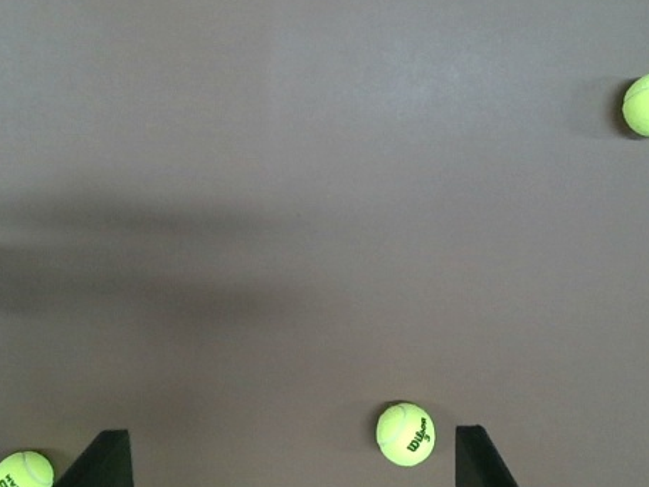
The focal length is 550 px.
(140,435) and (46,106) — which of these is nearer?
(46,106)

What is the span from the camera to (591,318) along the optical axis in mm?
644

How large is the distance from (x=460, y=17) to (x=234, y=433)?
1.806 feet

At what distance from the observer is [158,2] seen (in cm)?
58.3

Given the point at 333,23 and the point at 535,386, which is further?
the point at 535,386

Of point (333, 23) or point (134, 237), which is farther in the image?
point (134, 237)

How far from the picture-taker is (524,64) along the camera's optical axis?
589mm

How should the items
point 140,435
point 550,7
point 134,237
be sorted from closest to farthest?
1. point 550,7
2. point 134,237
3. point 140,435

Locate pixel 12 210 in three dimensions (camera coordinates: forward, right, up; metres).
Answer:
(0.633, -0.360, 0.039)

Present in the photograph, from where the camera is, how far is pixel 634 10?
22.59 inches

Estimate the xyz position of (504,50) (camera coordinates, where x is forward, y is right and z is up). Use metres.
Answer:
(0.586, 0.194, 0.208)

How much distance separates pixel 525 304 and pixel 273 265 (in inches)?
11.73

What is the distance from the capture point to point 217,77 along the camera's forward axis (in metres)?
0.598

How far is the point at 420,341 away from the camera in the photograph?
25.78 inches

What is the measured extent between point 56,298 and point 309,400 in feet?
1.069

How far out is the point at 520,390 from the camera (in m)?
0.665

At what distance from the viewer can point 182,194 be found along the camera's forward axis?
62.6cm

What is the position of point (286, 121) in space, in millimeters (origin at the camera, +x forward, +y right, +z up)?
(607, -41, 134)

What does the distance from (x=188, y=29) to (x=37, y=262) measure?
0.321 m

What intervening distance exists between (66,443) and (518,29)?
0.724 metres

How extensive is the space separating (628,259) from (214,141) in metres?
0.492

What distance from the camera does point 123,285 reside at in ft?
2.130

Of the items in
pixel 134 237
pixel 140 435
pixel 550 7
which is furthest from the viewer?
pixel 140 435
